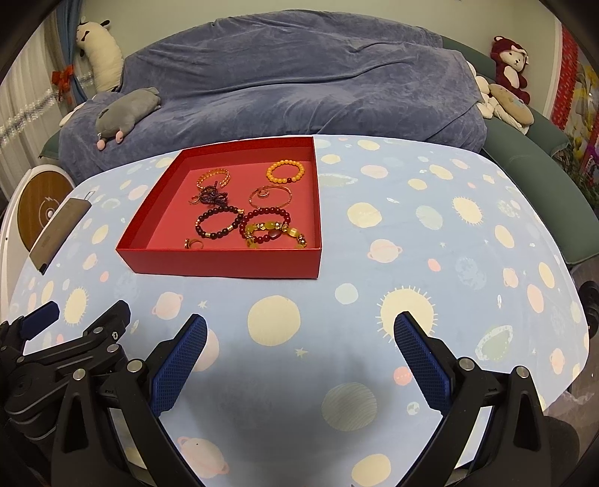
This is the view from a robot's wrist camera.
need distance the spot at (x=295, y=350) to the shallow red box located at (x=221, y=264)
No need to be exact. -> around 112mm
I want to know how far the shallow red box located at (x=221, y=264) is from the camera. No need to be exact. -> around 227mm
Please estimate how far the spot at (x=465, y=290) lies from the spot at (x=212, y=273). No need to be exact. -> around 297mm
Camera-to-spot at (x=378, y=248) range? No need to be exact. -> around 269mm
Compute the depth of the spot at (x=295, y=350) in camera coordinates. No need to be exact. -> around 202mm
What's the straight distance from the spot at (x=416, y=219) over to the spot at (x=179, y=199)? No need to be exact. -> around 369mm
